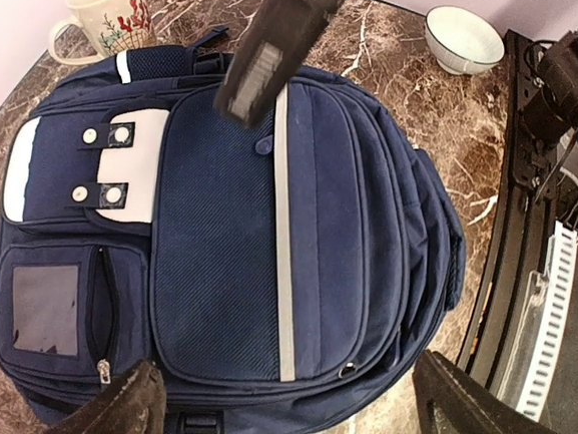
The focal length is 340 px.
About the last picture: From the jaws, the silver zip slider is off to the left as seen in the photo.
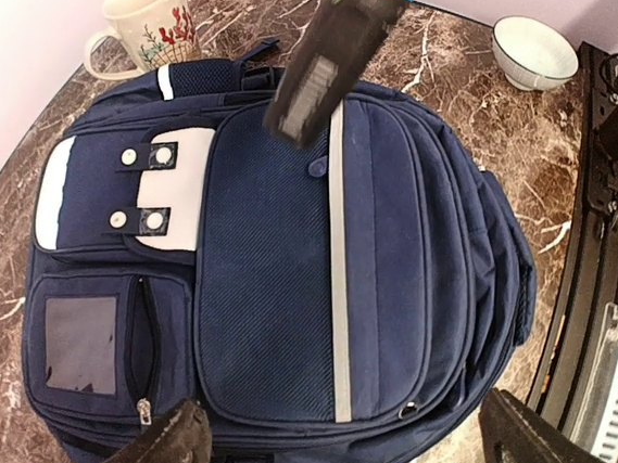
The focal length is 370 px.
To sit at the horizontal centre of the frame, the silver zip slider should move right.
